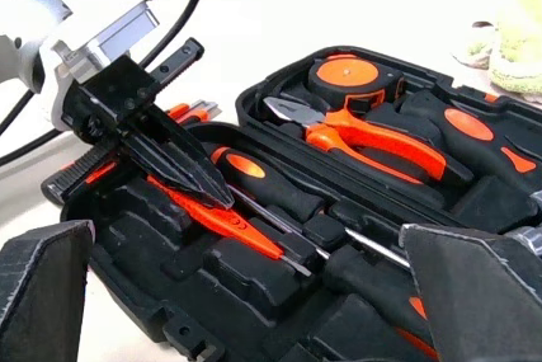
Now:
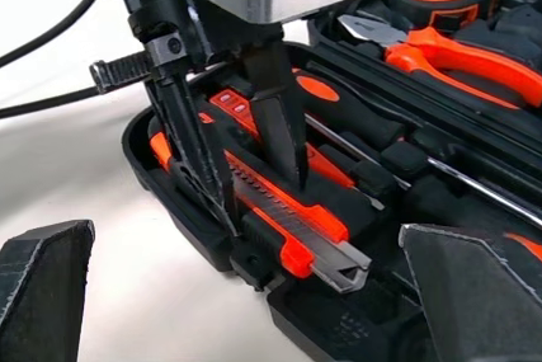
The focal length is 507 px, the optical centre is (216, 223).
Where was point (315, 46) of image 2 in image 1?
[243, 126]
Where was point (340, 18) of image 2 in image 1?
[266, 100]
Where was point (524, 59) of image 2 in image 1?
[425, 138]
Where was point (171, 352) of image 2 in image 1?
out of view
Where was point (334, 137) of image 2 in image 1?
[262, 211]
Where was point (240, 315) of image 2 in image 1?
out of view
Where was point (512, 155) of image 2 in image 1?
hidden
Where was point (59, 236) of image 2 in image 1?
on the gripper
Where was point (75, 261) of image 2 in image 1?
on the gripper
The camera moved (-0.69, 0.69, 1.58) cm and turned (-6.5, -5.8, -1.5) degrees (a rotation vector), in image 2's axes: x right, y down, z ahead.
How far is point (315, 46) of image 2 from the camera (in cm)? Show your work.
Same point in image 1: (243, 126)
Lens distortion: small
Corrected for the turn = (243, 126) rotated by (6.5, 5.8, 1.5) degrees = (300, 65)
Shift in y = 65 - 46 = 19 px
Pixels from centre = 65 - 223 = -158 px
Depth = (focal length × move down - pixels from centre × move ahead) / shift = (507 × 0.69 - (-158) × 1.58) / 19 = (349.83 - (-249.64)) / 19 = 599.47 / 19 = 31.6 cm
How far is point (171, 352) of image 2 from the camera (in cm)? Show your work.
Same point in image 1: out of view, so can't triangulate
Depth by eye ≈ 22.1 cm
